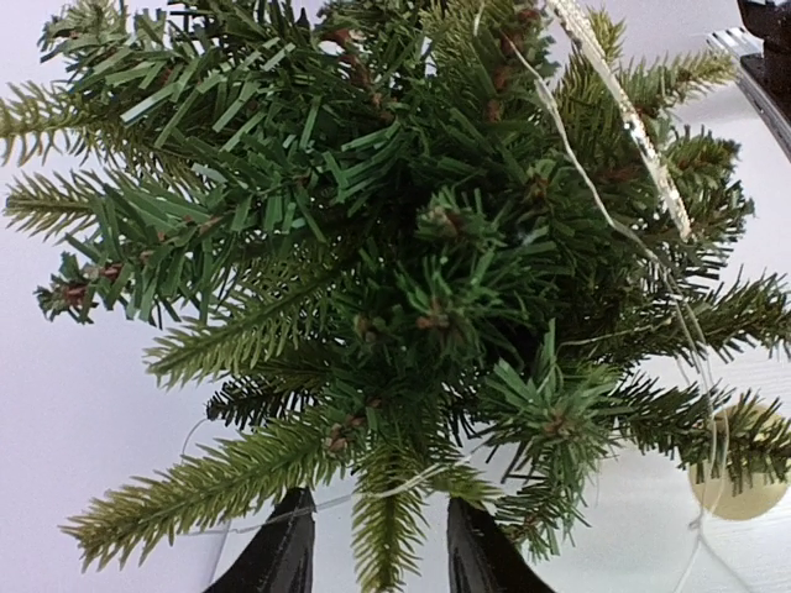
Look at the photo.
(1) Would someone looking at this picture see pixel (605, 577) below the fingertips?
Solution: yes
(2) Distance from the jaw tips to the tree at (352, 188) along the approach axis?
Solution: 2.9 centimeters
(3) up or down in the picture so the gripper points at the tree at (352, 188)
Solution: up
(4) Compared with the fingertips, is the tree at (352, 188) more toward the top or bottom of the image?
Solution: top
